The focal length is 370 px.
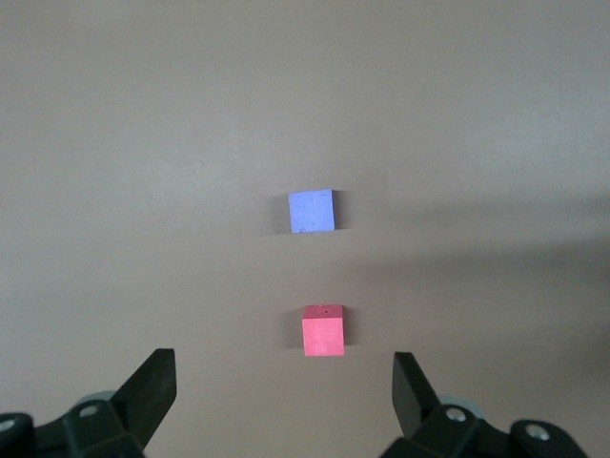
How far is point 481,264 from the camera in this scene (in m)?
0.579

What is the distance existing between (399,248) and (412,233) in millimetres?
31

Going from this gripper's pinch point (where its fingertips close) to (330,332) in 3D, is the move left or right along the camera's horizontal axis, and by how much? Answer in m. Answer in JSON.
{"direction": "right", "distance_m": 0.043}

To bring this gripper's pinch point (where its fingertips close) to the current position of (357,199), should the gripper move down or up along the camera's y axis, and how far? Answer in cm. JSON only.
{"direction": "up", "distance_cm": 11.4}

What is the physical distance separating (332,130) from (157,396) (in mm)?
497

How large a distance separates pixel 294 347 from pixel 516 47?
574mm

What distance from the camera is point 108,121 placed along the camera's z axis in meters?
0.595

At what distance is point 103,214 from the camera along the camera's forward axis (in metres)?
0.616

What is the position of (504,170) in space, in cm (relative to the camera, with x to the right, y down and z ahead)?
(29.9, -9.6, 55.9)

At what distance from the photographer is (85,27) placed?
57.9cm

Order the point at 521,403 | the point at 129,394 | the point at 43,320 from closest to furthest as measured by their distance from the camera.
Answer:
the point at 129,394
the point at 521,403
the point at 43,320

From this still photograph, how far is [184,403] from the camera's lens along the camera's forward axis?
650mm

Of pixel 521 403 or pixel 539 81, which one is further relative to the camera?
pixel 521 403

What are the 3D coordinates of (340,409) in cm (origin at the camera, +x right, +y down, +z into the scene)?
(5.6, 30.2, 62.9)

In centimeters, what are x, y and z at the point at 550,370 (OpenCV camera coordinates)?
(39.2, 22.2, 59.2)

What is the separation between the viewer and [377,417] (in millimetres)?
626

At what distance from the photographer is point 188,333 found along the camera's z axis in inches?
24.87

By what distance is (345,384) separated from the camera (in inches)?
24.49

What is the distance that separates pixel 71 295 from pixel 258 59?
509mm

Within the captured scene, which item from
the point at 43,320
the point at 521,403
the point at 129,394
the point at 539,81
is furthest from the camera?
the point at 43,320

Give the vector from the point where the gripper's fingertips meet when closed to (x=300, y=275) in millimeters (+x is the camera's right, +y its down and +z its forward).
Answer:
(-2, 6, 439)

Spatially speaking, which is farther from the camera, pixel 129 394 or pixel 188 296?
pixel 188 296

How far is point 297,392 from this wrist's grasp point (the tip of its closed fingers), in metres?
0.512

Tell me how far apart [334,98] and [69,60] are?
0.430 m

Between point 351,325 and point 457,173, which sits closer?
point 457,173

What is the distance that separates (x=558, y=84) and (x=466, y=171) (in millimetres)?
178

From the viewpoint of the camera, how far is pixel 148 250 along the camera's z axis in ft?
2.027
